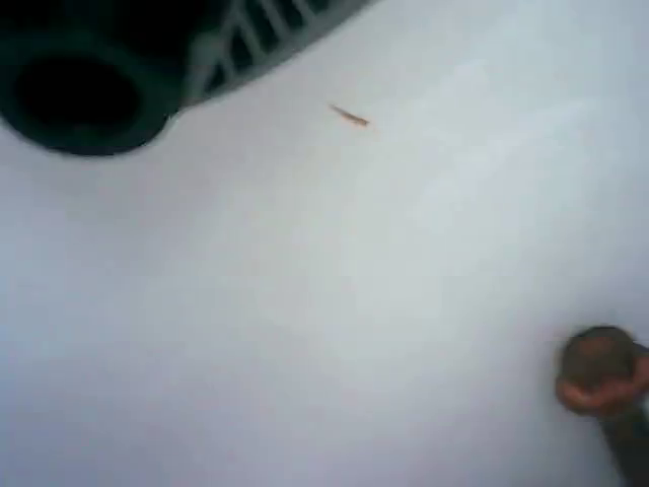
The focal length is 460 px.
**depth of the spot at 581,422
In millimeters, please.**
About 184 millimeters.

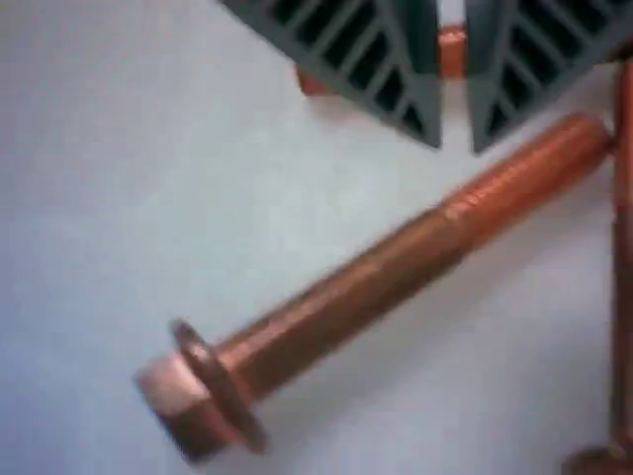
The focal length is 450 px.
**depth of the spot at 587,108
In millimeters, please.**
About 151 millimeters.

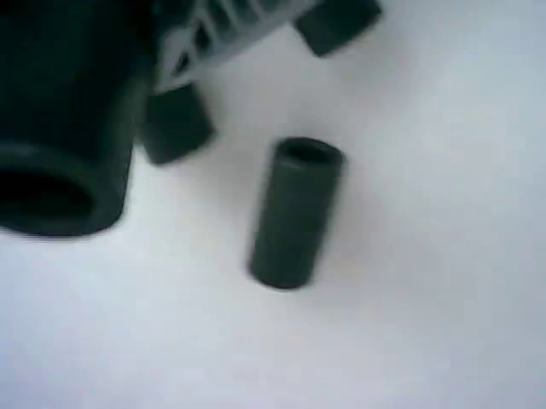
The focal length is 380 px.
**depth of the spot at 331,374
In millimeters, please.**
About 202 millimeters.

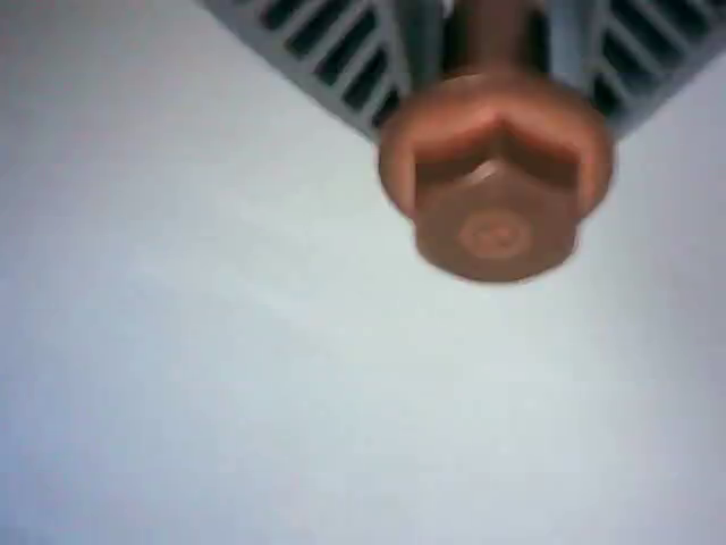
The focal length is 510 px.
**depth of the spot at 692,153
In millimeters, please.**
About 191 millimeters.

